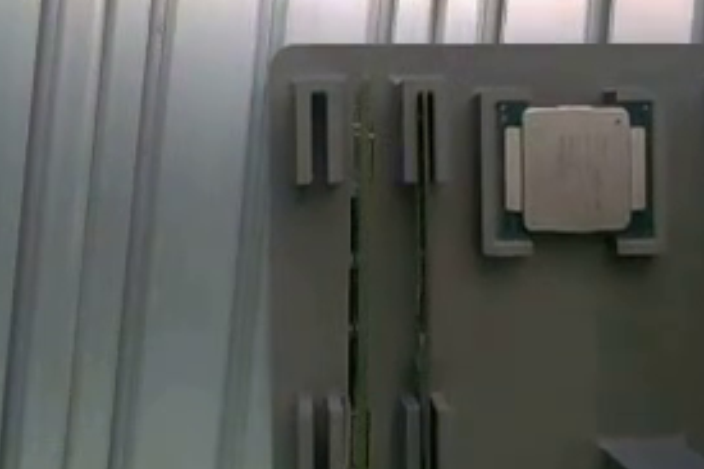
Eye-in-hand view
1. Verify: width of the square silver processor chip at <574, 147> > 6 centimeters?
no
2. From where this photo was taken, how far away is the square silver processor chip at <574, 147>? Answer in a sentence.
The depth is 34.8 centimeters.
